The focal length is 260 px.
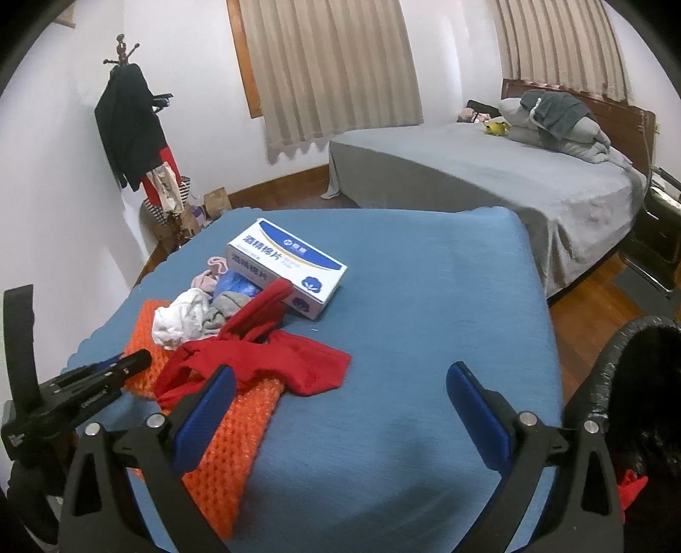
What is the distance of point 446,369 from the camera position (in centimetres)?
17.4

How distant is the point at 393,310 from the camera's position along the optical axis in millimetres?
230

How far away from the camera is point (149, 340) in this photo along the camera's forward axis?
0.206 m

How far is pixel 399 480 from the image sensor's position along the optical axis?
0.120 metres

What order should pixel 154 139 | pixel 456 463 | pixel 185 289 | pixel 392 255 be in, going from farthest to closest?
pixel 154 139, pixel 185 289, pixel 392 255, pixel 456 463

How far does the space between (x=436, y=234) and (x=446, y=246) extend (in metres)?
0.033

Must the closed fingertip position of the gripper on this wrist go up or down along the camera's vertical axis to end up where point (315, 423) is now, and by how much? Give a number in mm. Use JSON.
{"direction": "down", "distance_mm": 54}

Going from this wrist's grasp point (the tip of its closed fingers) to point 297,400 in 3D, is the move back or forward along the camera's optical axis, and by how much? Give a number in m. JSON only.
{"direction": "forward", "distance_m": 0.048}

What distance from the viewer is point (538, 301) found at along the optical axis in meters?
0.203

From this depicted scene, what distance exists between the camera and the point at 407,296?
24.0cm

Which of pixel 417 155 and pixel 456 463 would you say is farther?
pixel 417 155

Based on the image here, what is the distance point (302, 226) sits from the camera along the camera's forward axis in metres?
0.404

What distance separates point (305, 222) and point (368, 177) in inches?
43.57

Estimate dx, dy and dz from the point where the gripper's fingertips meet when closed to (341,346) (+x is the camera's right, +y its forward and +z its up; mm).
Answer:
(0, 80, -9)

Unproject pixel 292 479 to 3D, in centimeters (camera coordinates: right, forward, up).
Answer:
(-3.0, 13.0, -11.8)

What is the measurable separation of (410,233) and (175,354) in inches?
11.65

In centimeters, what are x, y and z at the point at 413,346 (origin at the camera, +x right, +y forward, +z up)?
(5.6, 19.6, -4.3)

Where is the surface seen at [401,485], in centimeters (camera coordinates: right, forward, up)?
(3.5, 11.7, -11.2)

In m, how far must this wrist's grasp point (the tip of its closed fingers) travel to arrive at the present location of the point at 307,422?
0.067

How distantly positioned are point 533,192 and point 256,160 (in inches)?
86.87

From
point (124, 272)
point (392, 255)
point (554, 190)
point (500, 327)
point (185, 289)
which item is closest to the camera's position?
point (500, 327)

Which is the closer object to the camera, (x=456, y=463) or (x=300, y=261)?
(x=456, y=463)

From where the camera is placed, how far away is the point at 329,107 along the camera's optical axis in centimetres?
192.2

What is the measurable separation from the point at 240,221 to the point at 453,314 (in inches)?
17.53

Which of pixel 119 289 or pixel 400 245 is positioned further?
pixel 119 289

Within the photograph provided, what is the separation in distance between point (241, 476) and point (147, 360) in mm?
136

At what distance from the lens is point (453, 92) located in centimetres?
216.5
